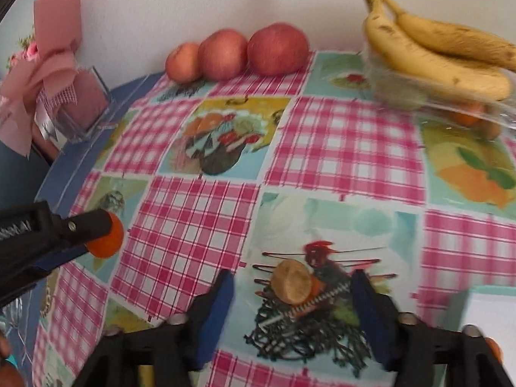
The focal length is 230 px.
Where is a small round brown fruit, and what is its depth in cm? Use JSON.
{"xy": [292, 281], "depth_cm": 12.7}
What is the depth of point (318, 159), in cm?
18.0
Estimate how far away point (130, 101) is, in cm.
32.9
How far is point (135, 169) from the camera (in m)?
0.22
